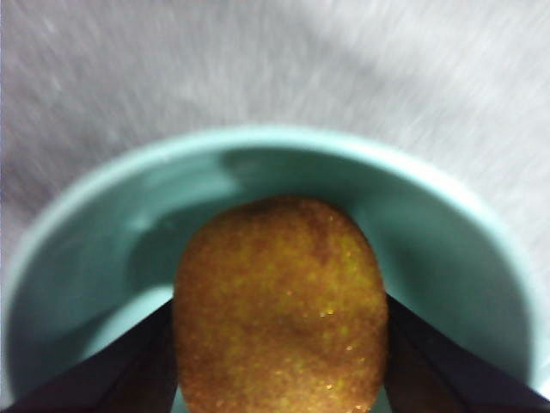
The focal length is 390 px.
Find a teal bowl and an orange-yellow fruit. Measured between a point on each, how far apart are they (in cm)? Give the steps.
Teal bowl: at (92, 268), depth ≈ 9.1 cm
Orange-yellow fruit: at (281, 310), depth ≈ 8.2 cm
Gap in the image plane ≈ 4.4 cm
Depth gap = 9.1 - 8.2 = 0.9 cm
Straight-line distance = √(gap in the image plane² + depth gap²) = √(4.4² + 0.9²) = 4.5 cm
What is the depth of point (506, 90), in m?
0.123
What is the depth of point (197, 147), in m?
0.127
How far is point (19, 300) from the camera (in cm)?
9.1
